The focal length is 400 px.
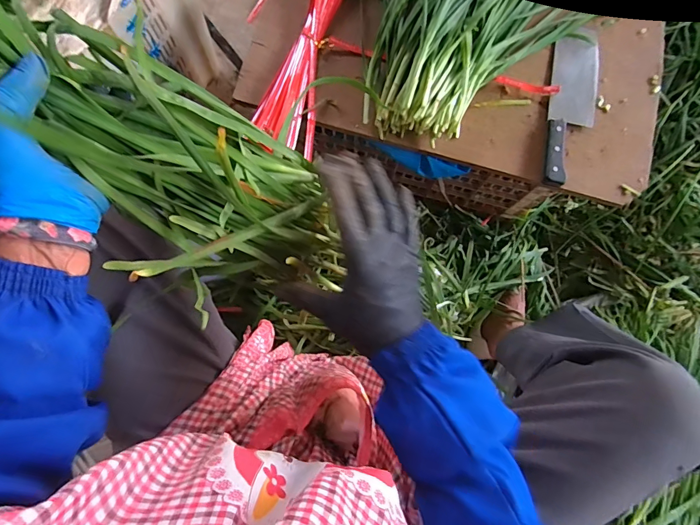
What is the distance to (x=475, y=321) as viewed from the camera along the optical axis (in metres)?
0.751

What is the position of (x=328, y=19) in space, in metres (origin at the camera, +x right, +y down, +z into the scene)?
(-0.032, -0.359, 0.583)

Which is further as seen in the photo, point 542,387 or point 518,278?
point 518,278

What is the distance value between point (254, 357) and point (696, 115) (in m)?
0.881

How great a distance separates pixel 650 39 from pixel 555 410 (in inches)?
22.92

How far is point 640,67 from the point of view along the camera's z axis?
0.590 meters

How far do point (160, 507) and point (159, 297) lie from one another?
207 millimetres

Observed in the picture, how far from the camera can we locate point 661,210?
74.7cm

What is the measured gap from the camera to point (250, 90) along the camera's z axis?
582 millimetres

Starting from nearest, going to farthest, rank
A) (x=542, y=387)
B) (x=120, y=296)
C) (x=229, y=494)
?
(x=229, y=494) → (x=120, y=296) → (x=542, y=387)

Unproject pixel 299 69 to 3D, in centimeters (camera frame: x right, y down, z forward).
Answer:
(-7.2, -27.5, 56.3)

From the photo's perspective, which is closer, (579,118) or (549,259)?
(579,118)

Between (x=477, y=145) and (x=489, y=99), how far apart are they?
0.250ft

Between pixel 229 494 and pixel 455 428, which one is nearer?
pixel 229 494

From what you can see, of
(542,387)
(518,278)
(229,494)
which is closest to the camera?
(229,494)

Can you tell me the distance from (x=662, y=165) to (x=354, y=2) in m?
0.634

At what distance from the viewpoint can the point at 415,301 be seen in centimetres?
32.7

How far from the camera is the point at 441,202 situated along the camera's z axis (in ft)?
2.604

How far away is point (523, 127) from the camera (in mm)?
572

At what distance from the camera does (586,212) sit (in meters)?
0.793

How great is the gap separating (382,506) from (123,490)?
151mm

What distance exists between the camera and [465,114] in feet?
1.867

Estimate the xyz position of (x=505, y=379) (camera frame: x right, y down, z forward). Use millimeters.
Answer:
(281, 211, 712)
